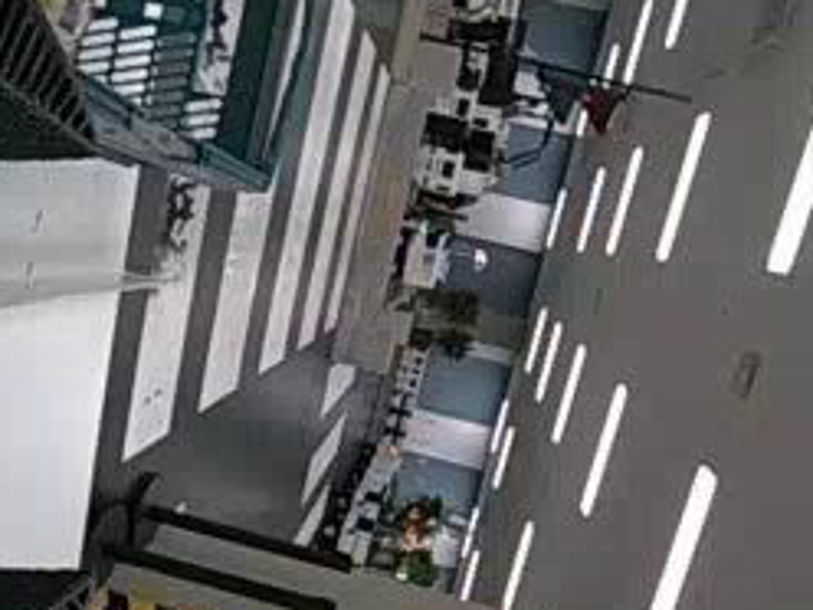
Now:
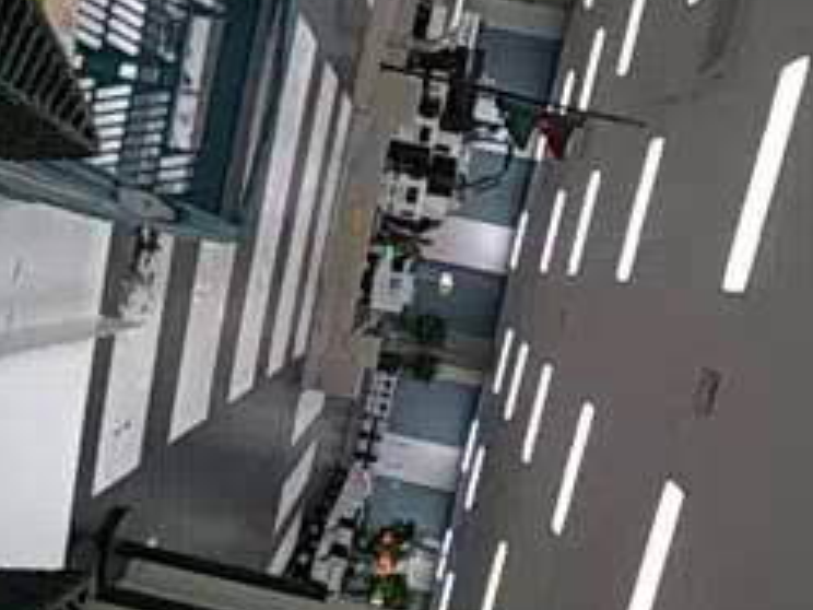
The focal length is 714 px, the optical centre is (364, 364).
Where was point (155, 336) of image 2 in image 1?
[187, 305]
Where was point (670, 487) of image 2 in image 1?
[703, 472]
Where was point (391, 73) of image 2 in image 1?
[430, 44]
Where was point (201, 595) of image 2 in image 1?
[228, 562]
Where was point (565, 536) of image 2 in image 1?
[593, 518]
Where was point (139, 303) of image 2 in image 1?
[171, 270]
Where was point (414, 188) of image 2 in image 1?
[451, 162]
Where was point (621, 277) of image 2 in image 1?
[660, 257]
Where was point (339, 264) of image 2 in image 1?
[372, 239]
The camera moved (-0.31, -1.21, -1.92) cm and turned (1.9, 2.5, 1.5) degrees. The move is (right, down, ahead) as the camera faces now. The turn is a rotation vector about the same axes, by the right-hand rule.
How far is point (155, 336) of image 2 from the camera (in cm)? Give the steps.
Same point in image 1: (187, 305)
Lens distortion: small
Corrected for the turn = (187, 305) rotated by (-1.9, -2.5, -1.5) degrees = (153, 333)
Shift in y = 333 - 336 = -3 px, too small to triangulate
Depth by eye: about 285.1 cm
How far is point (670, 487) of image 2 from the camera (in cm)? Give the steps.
Same point in image 1: (703, 472)
Lens distortion: small
Corrected for the turn = (703, 472) rotated by (-1.9, -2.5, -1.5) degrees = (670, 486)
Shift in y = 486 - 487 = -1 px, too small to triangulate
Depth by eye: about 422.8 cm
